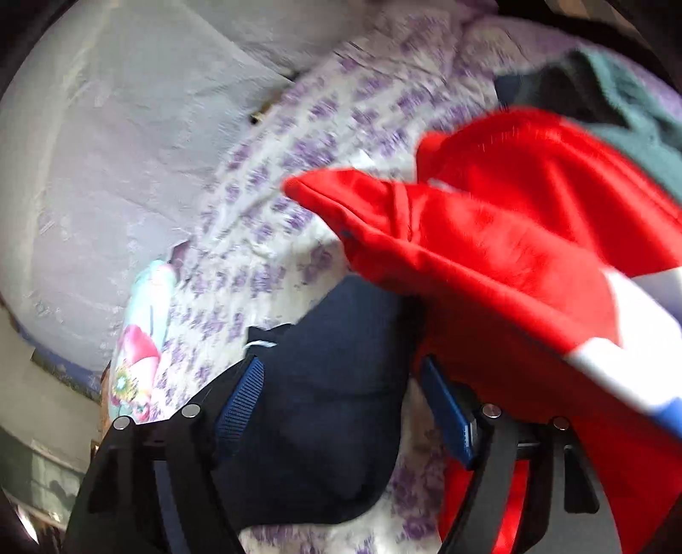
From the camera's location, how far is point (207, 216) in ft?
1.49

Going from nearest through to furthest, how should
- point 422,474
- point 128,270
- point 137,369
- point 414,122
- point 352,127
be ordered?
point 422,474, point 414,122, point 352,127, point 137,369, point 128,270

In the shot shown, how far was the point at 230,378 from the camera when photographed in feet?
0.28

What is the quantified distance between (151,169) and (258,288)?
0.44 m

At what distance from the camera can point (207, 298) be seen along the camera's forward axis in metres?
0.42

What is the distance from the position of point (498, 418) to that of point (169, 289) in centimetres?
75.3

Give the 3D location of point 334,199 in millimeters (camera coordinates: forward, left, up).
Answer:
(105, 4, 38)

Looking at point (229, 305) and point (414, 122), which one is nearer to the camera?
point (414, 122)

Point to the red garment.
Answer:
(512,239)

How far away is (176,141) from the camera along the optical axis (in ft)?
1.28

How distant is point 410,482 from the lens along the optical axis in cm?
10.9

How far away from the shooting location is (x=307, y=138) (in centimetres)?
33.3

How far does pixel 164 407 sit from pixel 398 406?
0.45 meters

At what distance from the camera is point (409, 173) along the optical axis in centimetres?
21.9

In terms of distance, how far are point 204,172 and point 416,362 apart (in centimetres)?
54.7

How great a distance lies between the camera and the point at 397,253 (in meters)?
0.08

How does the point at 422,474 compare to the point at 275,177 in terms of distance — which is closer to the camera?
the point at 422,474

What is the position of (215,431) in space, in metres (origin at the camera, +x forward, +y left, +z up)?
(0.063, 0.037, -0.041)
